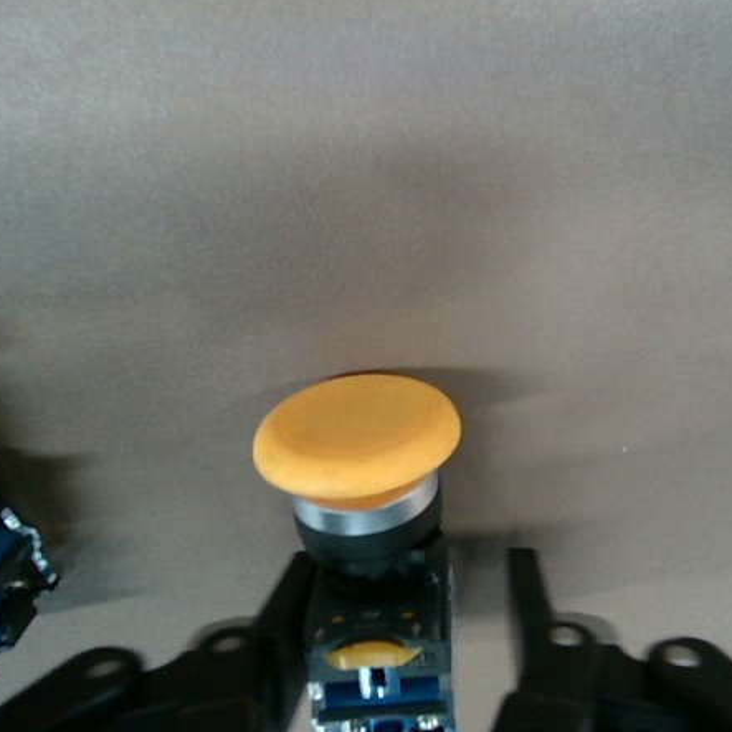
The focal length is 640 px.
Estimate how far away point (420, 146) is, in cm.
12.0
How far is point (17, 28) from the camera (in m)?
0.111
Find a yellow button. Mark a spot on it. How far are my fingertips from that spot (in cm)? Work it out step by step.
Where the fingertips would meet: at (416, 584), depth ~ 16.4 cm
Yellow button: at (361, 435), depth ~ 11.8 cm
Forward = object depth - fingertip depth = 11.8 - 16.4 = -4.6 cm
Right of the fingertips ~ -0.7 cm
Down from the fingertips ~ -4.5 cm
Total distance = sqrt(forward**2 + right**2 + down**2) = sqrt((-4.6)**2 + (-0.7)**2 + (-4.5)**2) = 6.5 cm
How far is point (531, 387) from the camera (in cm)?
14.0
